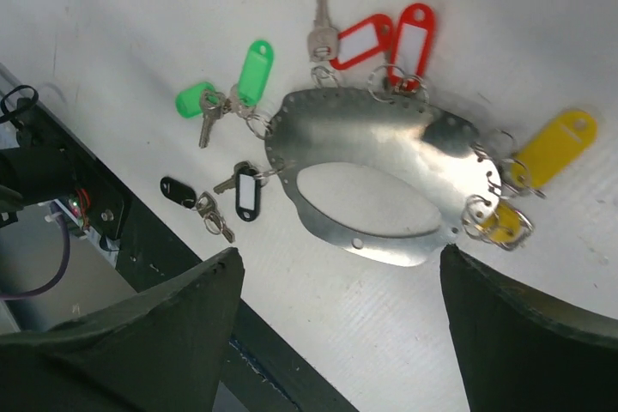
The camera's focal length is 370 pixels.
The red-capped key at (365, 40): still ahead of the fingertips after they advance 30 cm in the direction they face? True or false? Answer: False.
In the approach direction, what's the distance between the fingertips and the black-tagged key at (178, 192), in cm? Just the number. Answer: 15.7
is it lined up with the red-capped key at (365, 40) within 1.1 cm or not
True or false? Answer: False.
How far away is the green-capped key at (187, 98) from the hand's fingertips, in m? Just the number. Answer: 0.236
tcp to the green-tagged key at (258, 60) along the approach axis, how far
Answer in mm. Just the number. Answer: 172
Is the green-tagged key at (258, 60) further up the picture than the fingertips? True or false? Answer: True.
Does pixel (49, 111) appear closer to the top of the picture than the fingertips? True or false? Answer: True.
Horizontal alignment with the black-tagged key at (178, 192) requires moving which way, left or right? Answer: left
